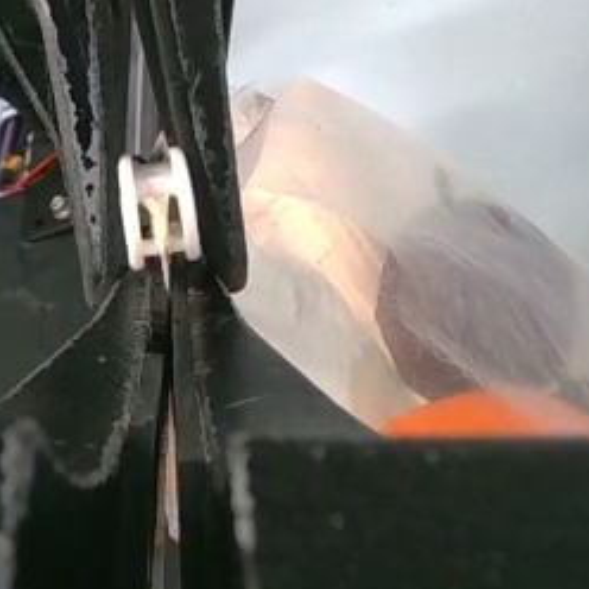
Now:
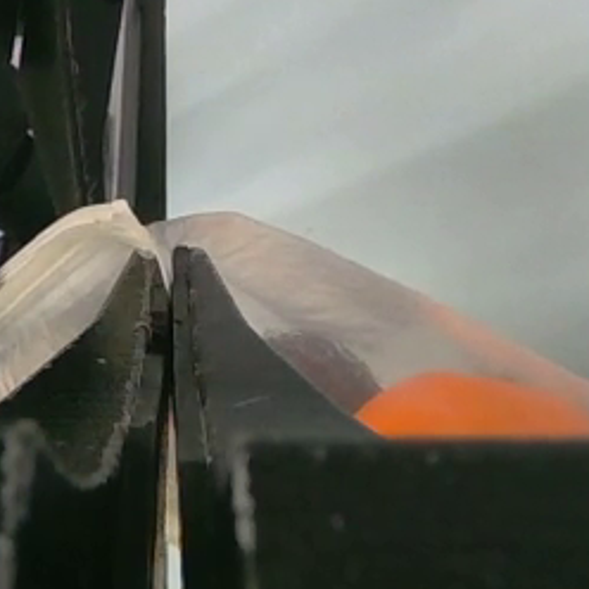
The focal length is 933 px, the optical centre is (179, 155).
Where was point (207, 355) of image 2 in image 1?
on the gripper
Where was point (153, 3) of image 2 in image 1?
out of view
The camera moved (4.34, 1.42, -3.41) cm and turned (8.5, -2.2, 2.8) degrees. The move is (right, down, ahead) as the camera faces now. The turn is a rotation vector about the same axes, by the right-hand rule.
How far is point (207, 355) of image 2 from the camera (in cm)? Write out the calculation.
Match in image 1: it moves with the camera, so can't triangulate
Depth by eye ≈ 9.9 cm
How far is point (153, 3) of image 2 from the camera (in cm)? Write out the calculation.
Match in image 1: out of view, so can't triangulate
Depth by eye ≈ 77.8 cm
